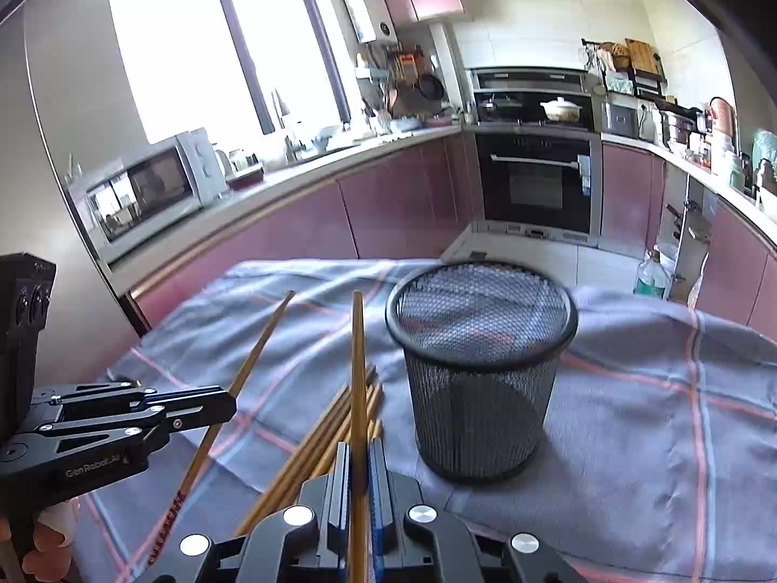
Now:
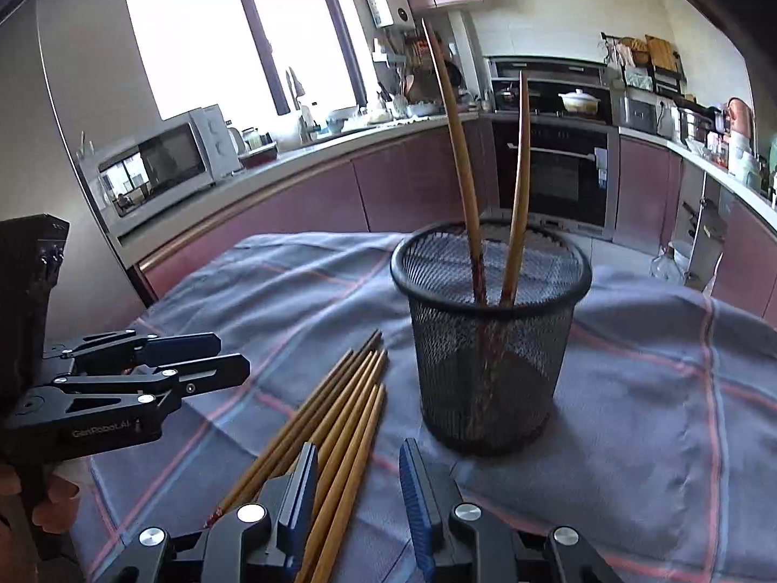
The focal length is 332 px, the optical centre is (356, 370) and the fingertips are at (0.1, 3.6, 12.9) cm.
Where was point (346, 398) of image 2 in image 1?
[344, 434]
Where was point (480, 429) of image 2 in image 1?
[473, 460]
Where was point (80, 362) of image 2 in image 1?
[68, 409]
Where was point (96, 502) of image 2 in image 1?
[104, 538]
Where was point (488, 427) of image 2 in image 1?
[481, 457]
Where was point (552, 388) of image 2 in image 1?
[541, 417]
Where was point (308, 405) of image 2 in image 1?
[308, 442]
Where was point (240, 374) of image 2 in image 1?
[227, 411]
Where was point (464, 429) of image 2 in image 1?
[458, 461]
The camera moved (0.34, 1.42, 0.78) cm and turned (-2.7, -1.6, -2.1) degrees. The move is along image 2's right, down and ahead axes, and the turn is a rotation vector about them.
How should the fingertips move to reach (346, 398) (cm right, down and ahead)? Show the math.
In image 1: (344, 434)
Lens distortion: small
Corrected for the turn = (344, 434) rotated by (2.7, 1.6, 2.1) degrees = (351, 418)
Parallax in y = 418 − 398 = 20 px
Pixels from centre = 418 − 370 = 48 px
Depth = (focal length × move down − pixels from centre × move ahead) / parallax = (332 × 1.42 − 48 × 0.78) / 20 = (471.44 − 37.44) / 20 = 434 / 20 = 21.7 cm
Right of the camera = (x − centre x) × depth / focal length = (346 − 356) × 21.7 / 332 = -0.7 cm
Down from the camera = (y − centre y) × depth / focal length = (398 − 370) × 21.7 / 332 = 1.8 cm
From the fingertips = (right, down, depth) − fingertips = (-0.7, 1.8, 21.7) − (0.1, 3.6, 12.9) = (-0.8, -1.8, 8.8) cm
Between the fingers? no
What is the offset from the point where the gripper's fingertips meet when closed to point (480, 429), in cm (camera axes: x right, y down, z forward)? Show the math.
In image 1: (473, 460)
Lens distortion: too large to triangulate
Estimated depth ≈ 15.3 cm
Right of the camera ≈ 6.1 cm
Down from the camera ≈ 2.9 cm
From the fingertips = (right, down, depth) − fingertips = (6.1, 2.9, 15.3) − (0.1, 3.6, 12.9) = (6.0, -0.7, 2.4) cm
Between the fingers? no
